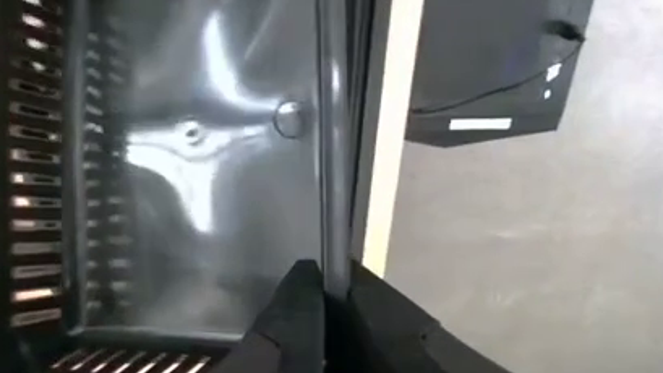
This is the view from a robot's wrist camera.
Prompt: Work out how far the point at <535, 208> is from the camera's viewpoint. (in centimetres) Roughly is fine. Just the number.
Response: 117

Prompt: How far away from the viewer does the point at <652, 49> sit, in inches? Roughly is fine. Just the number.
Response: 42

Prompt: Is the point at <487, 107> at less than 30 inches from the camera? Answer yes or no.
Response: yes

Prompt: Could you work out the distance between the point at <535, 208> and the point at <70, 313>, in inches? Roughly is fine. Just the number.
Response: 45

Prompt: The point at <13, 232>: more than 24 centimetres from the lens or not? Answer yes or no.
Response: no

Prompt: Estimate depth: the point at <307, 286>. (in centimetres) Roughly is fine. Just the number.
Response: 9

